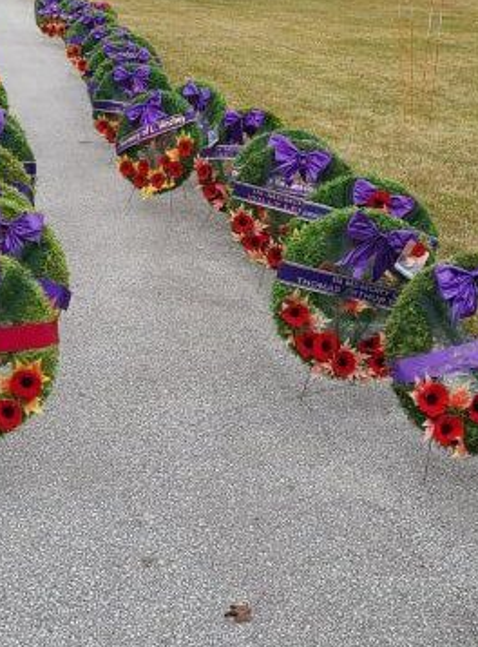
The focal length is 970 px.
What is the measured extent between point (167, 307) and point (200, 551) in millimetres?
2299

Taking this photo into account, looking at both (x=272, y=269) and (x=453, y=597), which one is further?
(x=272, y=269)

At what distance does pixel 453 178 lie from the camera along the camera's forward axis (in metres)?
8.14

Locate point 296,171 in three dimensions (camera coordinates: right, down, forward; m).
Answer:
(0.30, -0.82, 5.21)

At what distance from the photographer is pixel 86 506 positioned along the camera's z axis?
351 cm

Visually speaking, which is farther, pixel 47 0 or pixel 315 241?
pixel 47 0

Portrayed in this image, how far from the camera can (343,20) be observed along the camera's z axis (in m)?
19.9

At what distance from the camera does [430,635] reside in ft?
9.82

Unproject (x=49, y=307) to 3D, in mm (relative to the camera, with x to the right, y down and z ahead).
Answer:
(-709, -61, 3586)

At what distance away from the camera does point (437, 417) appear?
142 inches

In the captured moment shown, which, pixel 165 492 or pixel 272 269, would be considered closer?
pixel 165 492

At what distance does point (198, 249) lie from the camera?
21.1ft

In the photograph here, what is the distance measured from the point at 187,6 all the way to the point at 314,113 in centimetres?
1177

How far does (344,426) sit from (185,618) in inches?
57.6

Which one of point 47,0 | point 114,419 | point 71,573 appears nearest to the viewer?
point 71,573

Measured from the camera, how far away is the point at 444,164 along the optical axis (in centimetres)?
863

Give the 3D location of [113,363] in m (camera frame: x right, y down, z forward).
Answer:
(-0.61, 0.19, 4.66)

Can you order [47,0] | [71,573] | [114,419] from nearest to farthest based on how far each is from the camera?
[71,573], [114,419], [47,0]

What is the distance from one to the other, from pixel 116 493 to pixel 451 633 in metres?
1.27

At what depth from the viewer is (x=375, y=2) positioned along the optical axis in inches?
941

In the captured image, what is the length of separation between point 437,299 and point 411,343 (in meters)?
0.20

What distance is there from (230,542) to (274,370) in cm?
147

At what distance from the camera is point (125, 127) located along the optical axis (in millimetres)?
6862
